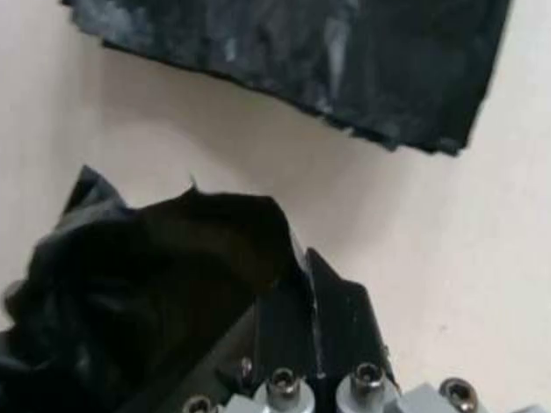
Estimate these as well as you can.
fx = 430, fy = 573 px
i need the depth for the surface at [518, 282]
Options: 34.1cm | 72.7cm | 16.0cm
34.1cm

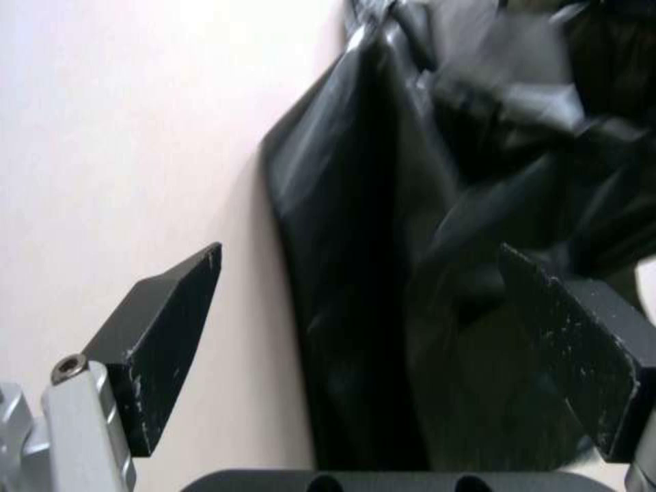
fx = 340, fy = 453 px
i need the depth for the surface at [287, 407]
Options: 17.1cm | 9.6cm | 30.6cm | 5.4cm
30.6cm

